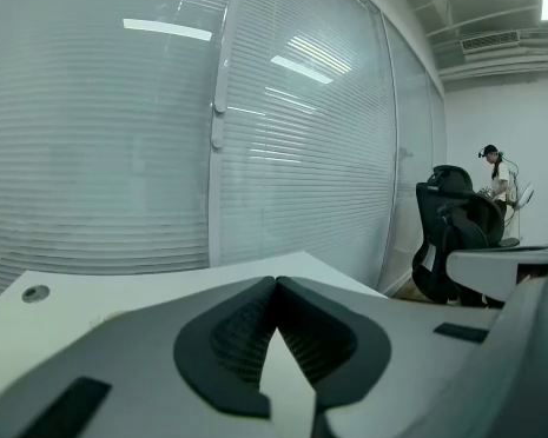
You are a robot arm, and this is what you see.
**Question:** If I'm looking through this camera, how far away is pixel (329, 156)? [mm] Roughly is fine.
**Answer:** about 669 mm

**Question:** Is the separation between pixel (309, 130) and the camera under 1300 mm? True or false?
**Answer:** true

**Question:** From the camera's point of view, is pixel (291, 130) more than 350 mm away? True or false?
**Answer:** true

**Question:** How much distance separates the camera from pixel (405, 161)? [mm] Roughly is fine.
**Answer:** about 1057 mm

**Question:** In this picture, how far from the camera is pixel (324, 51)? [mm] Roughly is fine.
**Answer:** about 525 mm

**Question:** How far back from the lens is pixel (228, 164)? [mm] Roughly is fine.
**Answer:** about 476 mm

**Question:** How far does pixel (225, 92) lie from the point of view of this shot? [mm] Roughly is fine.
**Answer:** about 398 mm

